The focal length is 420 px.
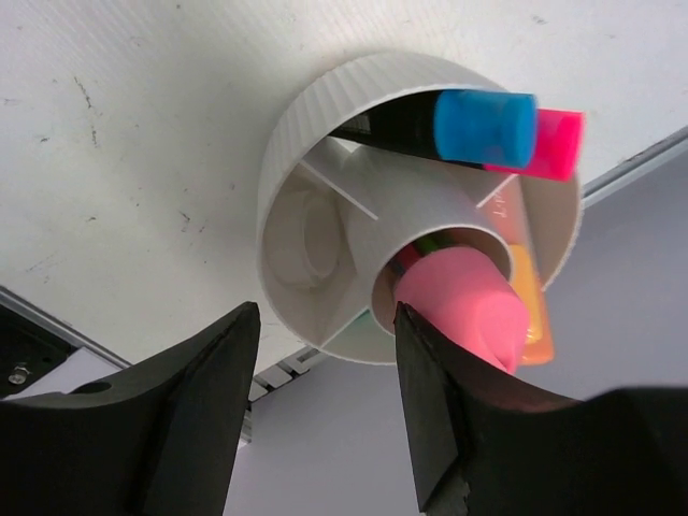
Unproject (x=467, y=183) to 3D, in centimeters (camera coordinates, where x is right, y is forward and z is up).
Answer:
(5.3, 18.3, 3.5)

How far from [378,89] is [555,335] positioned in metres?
0.241

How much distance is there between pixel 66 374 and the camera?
12.93 inches

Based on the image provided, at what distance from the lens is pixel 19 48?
0.200m

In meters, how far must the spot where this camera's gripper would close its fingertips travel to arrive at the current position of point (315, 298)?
0.082

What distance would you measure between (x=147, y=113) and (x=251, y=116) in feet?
0.179

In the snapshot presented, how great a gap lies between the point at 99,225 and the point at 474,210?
0.224 m

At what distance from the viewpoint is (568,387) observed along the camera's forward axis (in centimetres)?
28.4

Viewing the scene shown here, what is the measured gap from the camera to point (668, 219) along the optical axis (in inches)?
12.08

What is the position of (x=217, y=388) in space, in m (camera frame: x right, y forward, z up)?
(-0.030, 0.101, -0.030)

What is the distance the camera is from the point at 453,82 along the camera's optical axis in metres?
0.148

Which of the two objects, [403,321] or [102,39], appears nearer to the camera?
[403,321]

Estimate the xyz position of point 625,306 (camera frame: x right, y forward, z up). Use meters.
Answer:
(0.197, 0.292, -0.030)

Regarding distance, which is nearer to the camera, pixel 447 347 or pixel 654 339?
pixel 447 347

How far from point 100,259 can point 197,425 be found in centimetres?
23.1

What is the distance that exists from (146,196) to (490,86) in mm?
201

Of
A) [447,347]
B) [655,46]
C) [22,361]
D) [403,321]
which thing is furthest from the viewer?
[22,361]

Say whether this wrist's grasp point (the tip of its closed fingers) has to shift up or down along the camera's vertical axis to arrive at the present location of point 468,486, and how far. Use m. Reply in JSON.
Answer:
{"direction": "down", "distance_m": 0.019}

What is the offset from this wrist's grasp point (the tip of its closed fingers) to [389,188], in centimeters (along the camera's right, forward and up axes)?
(2.6, 3.4, 4.9)

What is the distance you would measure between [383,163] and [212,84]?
0.336 feet

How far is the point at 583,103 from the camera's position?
0.261m

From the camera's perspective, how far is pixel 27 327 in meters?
0.296

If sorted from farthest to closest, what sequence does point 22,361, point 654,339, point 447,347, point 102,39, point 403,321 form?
1. point 22,361
2. point 654,339
3. point 102,39
4. point 403,321
5. point 447,347

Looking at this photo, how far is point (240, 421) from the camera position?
124 millimetres

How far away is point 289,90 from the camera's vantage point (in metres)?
0.229

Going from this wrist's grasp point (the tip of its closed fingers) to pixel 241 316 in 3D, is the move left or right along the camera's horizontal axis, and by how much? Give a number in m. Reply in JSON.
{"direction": "left", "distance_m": 0.024}

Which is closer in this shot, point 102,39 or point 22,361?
point 102,39
